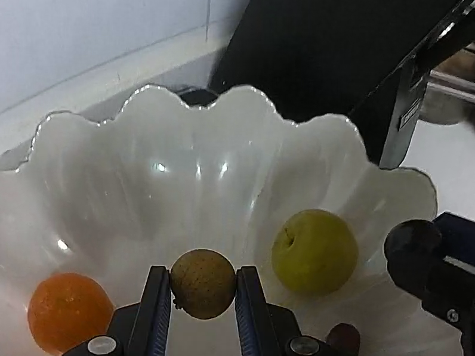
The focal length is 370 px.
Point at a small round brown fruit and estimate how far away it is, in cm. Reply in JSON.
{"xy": [204, 284], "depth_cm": 11.1}
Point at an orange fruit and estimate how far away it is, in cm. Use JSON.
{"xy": [70, 312], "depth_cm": 15.8}
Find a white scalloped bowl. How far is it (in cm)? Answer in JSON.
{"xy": [147, 160], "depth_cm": 22.5}
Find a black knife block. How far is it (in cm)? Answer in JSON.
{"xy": [332, 5], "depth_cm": 18.7}
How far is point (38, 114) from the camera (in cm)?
23.7
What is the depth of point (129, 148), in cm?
22.0
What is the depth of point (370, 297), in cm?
19.0
